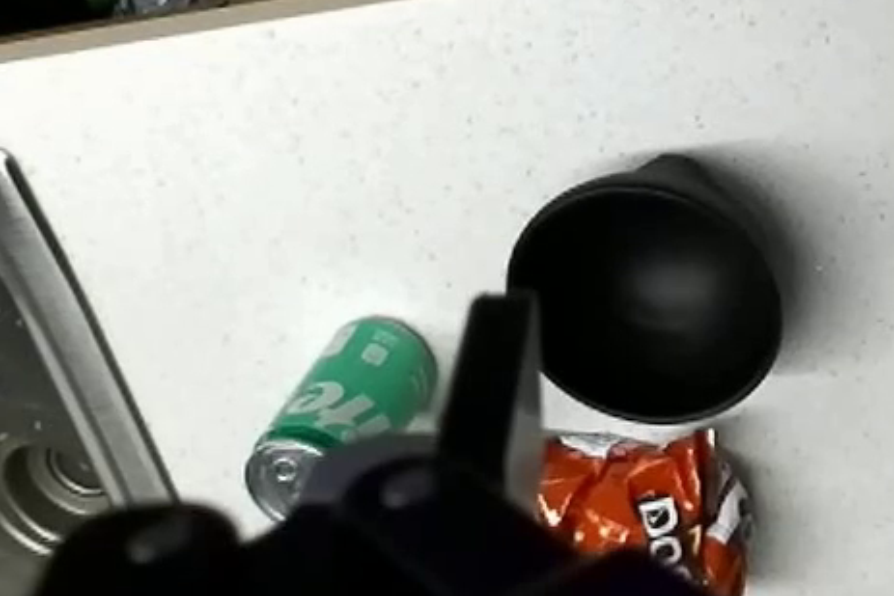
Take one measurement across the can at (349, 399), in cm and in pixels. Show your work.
True span ≈ 11.1 cm
Edges: (253, 497), (415, 334)
Apparent span = √((415 − 253)² + (497 − 334)²) = 230 px
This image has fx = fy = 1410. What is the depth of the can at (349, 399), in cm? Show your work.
Depth = focal length × true span ÷ apparent span = 1410 × 11.1 ÷ 230 = 68.0 cm
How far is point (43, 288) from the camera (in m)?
0.755
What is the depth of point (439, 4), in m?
0.627
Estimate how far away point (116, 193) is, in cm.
71.5
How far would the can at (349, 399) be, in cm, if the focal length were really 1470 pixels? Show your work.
Depth = focal length × true span ÷ apparent span = 1470 × 11.1 ÷ 230 = 70.9 cm
